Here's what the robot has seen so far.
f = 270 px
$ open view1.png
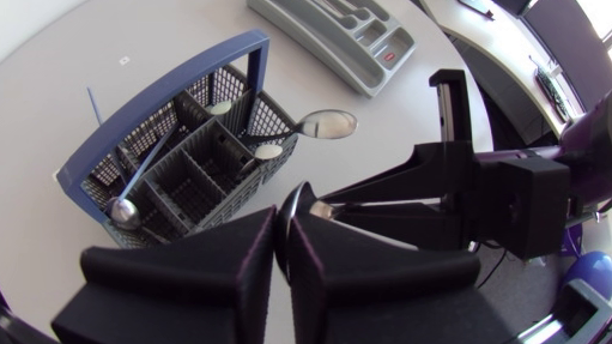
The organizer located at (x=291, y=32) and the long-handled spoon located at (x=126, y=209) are forty-three centimetres apart.
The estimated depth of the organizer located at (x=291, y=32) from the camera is forty-eight centimetres.
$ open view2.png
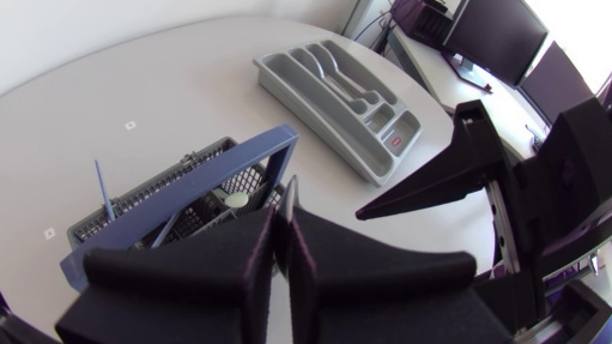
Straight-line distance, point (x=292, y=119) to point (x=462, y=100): eighty-two centimetres.
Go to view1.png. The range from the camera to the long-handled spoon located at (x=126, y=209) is twenty-two centimetres.
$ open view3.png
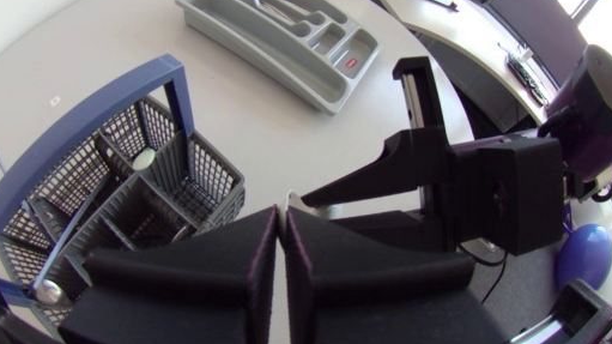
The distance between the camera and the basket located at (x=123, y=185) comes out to nineteen centimetres.
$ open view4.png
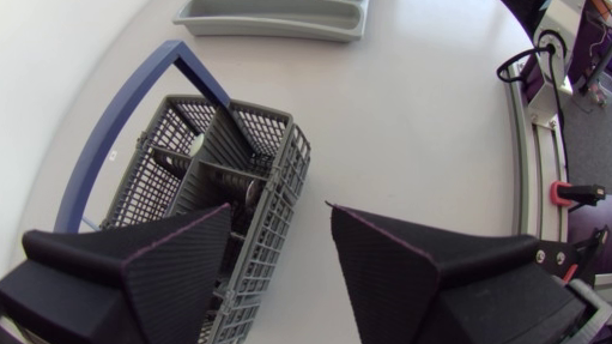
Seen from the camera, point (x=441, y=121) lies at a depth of thirty-four centimetres.
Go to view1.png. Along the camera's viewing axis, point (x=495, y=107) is one hundred ninety-one centimetres out.
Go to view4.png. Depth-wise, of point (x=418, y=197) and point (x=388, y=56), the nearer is point (x=418, y=197).
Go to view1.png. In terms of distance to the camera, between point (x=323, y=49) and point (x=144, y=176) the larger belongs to point (x=323, y=49).
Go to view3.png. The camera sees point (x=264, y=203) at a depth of thirty-five centimetres.
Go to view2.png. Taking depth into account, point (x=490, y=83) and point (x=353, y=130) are one hundred thirty-eight centimetres apart.
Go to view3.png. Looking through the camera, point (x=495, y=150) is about ten centimetres away.
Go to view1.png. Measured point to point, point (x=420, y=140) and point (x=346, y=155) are eighteen centimetres apart.
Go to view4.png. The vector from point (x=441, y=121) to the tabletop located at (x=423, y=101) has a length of four centimetres.
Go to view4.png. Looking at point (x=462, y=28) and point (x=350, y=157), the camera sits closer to point (x=350, y=157).
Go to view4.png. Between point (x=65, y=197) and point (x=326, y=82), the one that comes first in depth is point (x=65, y=197).
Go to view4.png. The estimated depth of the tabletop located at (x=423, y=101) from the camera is thirty-five centimetres.
